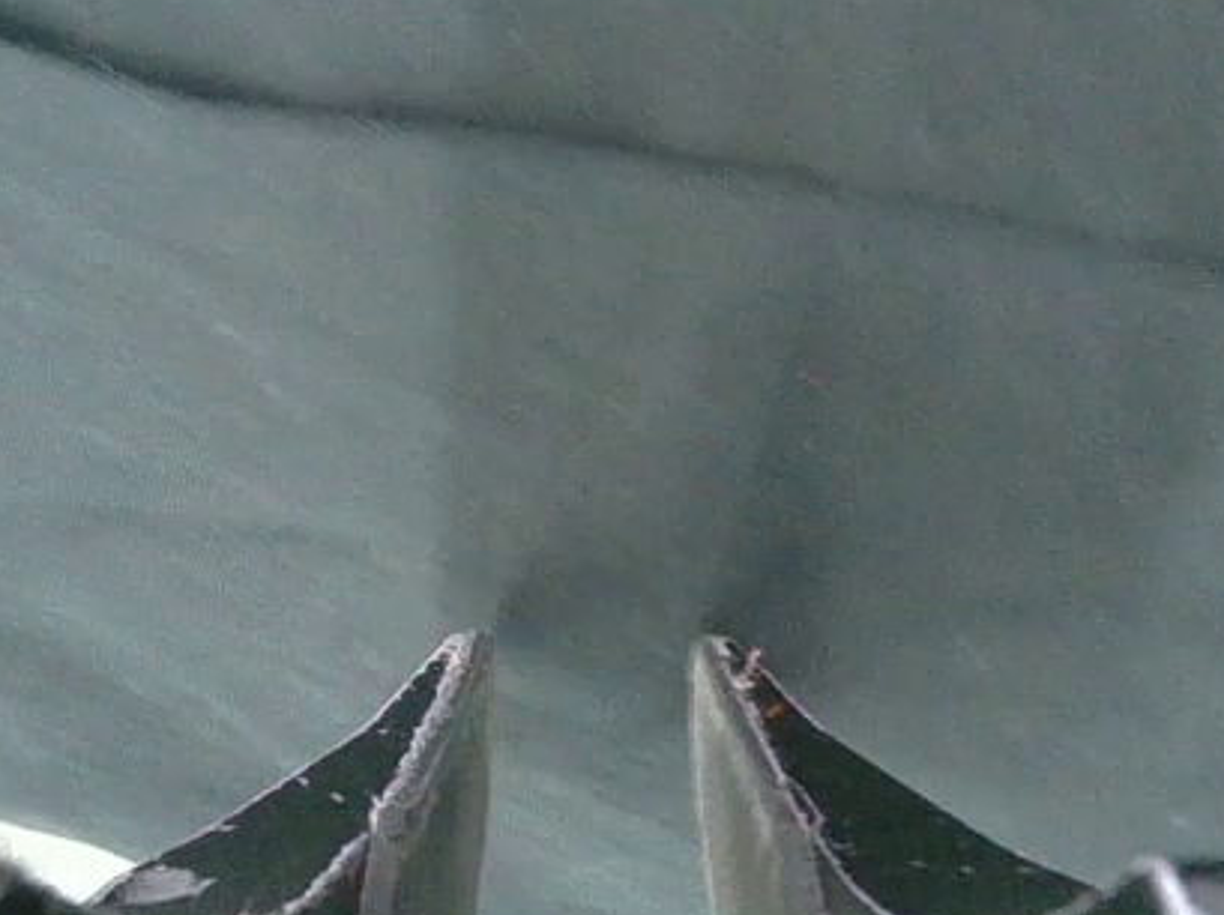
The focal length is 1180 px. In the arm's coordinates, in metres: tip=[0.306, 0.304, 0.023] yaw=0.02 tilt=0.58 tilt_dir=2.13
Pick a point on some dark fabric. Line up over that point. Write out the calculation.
Dark fabric: at (97, 420)
Where the gripper would land: (610, 639)
Offset right in the picture ~ -0.075 m
Offset up in the picture ~ 0.025 m
Picture right, in the arm's axes = (cos(yaw), sin(yaw)) = (cos(0.02), sin(0.02)) = (1.000, 0.020)
Picture up, in the arm's axes = (-sin(yaw), cos(yaw)) = (-0.020, 1.000)
Move = offset right * picture right + offset up * picture up = -0.075 * (1.000, 0.020) + 0.025 * (-0.020, 1.000) = (-0.075, 0.024) m
Target = tip + move = (0.306, 0.304) + (-0.075, 0.024) = (0.231, 0.328) m
Distance to move = sqrt((-0.075)**2 + 0.024**2) = 0.079 m
Lined up already (within 0.02 m)? 0.079 >= 0.02, so no
